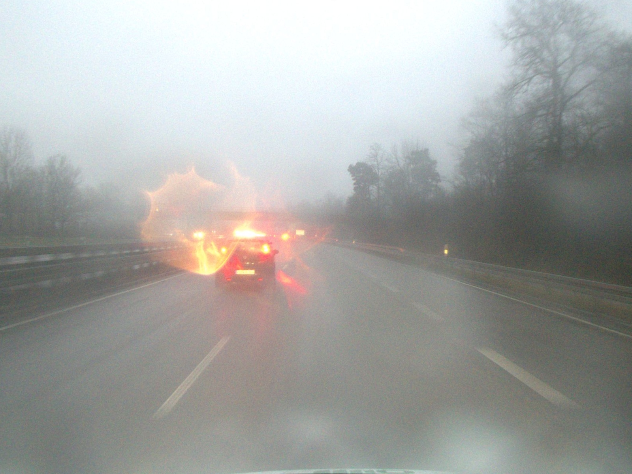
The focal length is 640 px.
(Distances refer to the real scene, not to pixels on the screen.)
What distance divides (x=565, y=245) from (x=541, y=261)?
6.88ft

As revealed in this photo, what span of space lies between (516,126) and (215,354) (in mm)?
35183

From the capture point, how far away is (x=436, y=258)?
30636 millimetres

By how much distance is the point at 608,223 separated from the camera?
92.4ft

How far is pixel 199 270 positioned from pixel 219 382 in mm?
9759

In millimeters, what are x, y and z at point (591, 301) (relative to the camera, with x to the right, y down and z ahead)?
(6762, 1521, 15517)

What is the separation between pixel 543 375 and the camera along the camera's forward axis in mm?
7165

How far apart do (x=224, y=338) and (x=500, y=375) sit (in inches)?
161

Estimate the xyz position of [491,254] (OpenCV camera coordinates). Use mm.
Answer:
(12507, 1170, 45303)

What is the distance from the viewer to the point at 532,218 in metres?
36.2

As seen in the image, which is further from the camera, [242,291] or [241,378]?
[242,291]

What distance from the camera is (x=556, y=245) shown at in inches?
1333

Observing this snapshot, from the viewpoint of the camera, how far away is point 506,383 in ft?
22.3

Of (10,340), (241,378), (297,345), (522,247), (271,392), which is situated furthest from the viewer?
(522,247)

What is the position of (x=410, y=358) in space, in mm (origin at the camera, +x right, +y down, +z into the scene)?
(1207, 1472, 8078)

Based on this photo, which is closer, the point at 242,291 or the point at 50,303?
the point at 50,303

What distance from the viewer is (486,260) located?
45919mm

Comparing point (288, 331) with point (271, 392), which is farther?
point (288, 331)

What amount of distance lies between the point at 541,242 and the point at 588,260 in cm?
681

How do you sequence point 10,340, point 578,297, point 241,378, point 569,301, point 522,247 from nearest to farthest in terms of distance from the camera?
point 241,378, point 10,340, point 569,301, point 578,297, point 522,247

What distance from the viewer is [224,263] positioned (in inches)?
640

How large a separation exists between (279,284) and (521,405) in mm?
10667

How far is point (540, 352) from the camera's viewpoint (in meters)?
8.83
